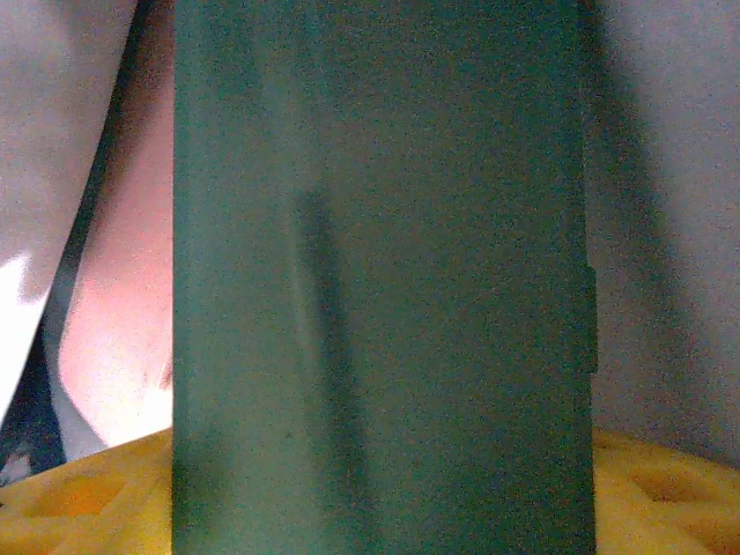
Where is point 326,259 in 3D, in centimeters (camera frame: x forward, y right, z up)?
(6.9, -0.7, 0.3)

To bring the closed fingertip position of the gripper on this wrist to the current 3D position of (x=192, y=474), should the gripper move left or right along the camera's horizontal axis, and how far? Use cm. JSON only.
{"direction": "left", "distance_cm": 2.9}

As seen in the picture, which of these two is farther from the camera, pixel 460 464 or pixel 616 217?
pixel 616 217

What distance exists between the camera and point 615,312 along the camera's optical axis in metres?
0.087

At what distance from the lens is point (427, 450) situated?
0.066 m

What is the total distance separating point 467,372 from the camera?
66mm

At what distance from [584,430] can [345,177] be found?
52 millimetres

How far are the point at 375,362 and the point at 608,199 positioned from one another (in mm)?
57

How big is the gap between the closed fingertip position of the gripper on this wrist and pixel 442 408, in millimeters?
33

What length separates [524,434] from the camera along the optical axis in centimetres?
6.5

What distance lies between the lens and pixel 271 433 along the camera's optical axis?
0.068 metres

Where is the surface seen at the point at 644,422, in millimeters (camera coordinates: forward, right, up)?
(84, 51, -27)

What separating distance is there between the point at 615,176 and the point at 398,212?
1.89 inches

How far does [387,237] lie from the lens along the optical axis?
0.068 m

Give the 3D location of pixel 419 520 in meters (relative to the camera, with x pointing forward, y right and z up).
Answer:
(0.065, 0.007, -0.035)

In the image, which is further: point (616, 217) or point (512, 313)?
point (616, 217)

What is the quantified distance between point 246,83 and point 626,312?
0.262ft

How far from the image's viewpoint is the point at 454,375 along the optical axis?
6.6cm

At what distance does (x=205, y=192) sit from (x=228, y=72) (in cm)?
2.0

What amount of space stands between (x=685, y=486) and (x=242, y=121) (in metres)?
0.091

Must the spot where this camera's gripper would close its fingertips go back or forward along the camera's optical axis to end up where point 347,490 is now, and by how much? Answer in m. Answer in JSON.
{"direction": "back", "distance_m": 0.027}

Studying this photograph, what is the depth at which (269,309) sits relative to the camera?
0.228 feet

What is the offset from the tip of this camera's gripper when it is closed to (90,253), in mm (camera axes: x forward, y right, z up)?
(71, -105, 44)

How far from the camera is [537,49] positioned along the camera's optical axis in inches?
2.75
